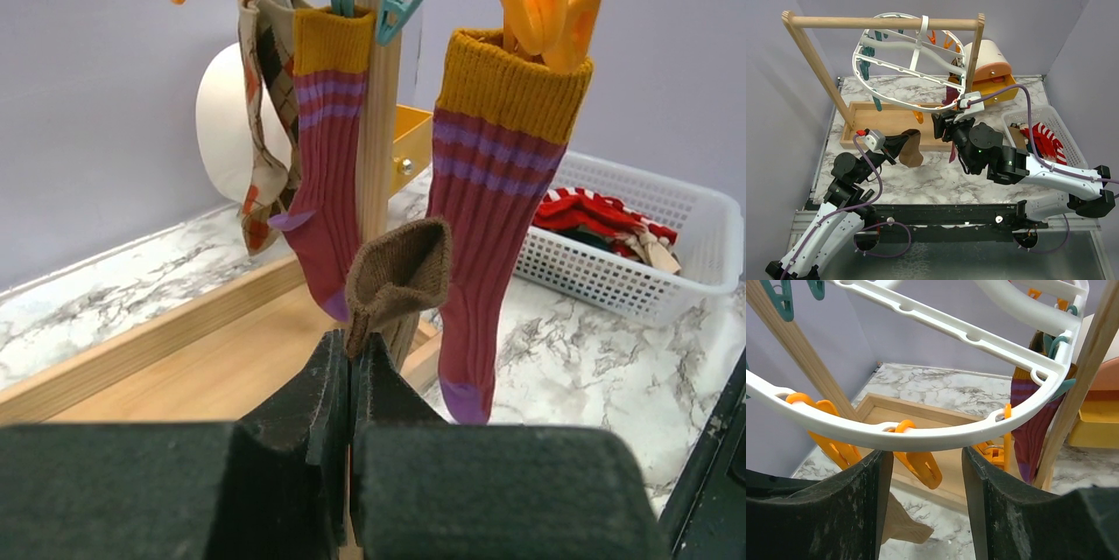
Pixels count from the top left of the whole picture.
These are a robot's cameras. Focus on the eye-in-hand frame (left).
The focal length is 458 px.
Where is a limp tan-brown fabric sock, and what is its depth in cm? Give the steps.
Position in the image: (402, 274)
Edge pixels: (348, 277), (444, 301)
Apparent size = sqrt((444 - 348)^2 + (301 - 277)^2) = 99 px
Physical size: about 2.9 cm
Distance from the camera = focal length * physical size / apparent size = 458 * 2.9 / 99 = 13.4 cm
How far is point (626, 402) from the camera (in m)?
0.50
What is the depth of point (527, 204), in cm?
26.0
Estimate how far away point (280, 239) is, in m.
0.70
